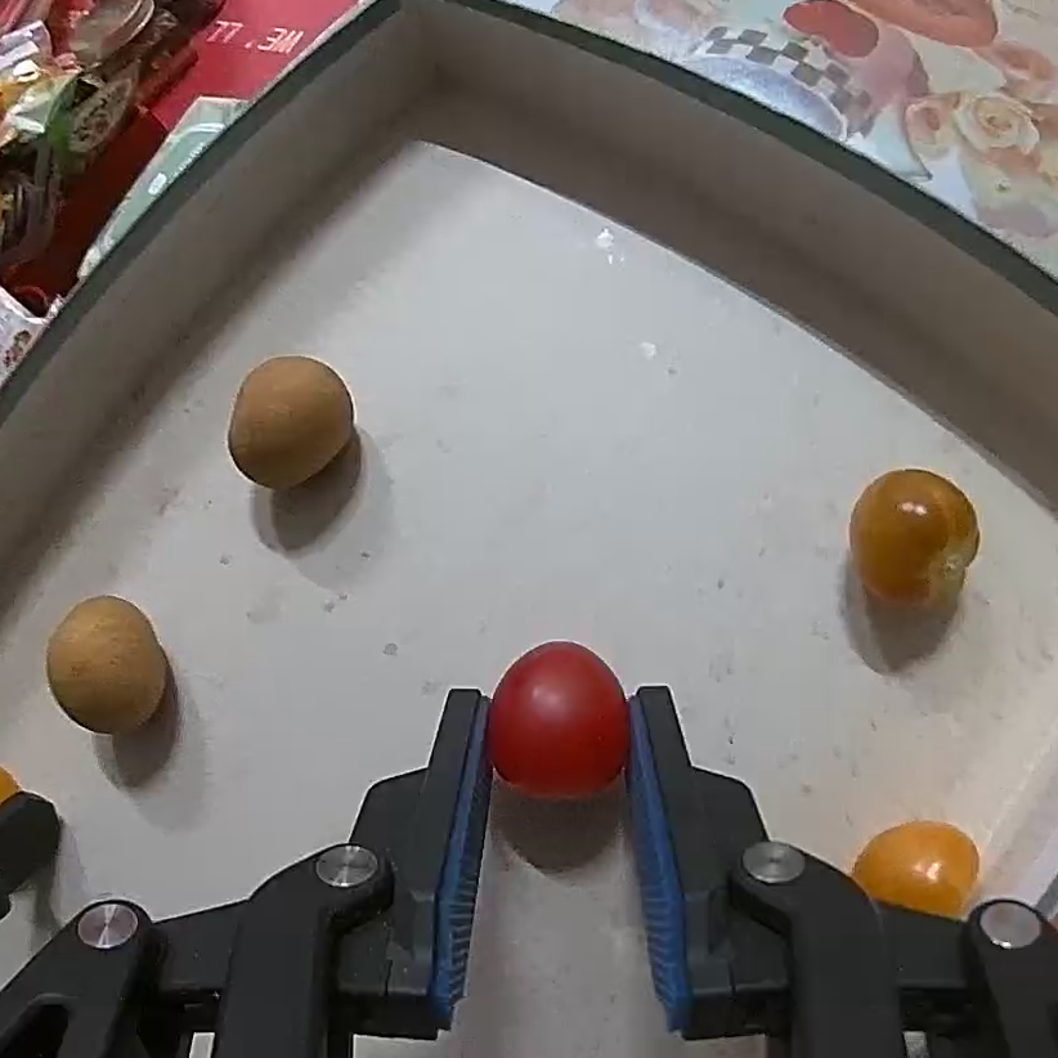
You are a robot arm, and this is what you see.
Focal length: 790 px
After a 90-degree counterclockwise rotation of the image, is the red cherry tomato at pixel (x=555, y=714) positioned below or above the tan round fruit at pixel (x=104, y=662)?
above
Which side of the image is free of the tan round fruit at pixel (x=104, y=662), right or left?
right
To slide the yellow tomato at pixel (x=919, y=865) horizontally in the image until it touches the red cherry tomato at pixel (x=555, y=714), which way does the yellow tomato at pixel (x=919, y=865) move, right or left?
left
